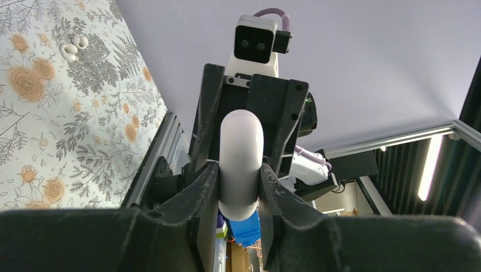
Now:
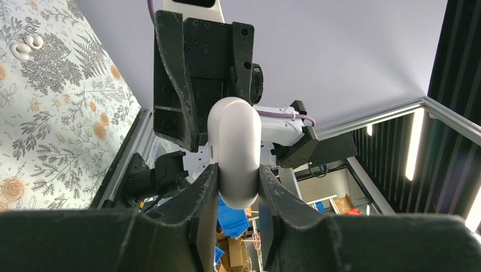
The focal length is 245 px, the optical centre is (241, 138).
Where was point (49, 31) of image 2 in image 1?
[92, 32]
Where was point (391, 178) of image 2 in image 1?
[402, 197]
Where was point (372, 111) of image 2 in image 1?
[396, 131]
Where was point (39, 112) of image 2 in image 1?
[80, 112]
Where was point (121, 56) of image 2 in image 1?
[153, 58]
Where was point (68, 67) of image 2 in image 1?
[107, 67]
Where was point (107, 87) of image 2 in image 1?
[139, 89]
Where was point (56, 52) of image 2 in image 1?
[97, 53]
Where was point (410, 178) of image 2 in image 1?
[423, 198]
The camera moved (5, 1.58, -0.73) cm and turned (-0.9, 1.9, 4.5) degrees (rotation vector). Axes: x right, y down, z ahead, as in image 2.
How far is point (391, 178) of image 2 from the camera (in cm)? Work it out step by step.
In image 1: (402, 197)
Lens distortion: small
Without the rotation = (402, 197) rotated by (0.9, -1.9, -4.5) degrees = (394, 180)
Parallax in x = 394 − 391 = 3 px, too small to triangulate
Depth ≈ 393.1 cm
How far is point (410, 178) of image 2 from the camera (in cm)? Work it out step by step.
In image 1: (423, 198)
Lens distortion: small
Without the rotation = (423, 198) rotated by (0.9, -1.9, -4.5) degrees = (414, 179)
Parallax in x = 414 − 410 = 4 px, too small to triangulate
Depth ≈ 332.0 cm
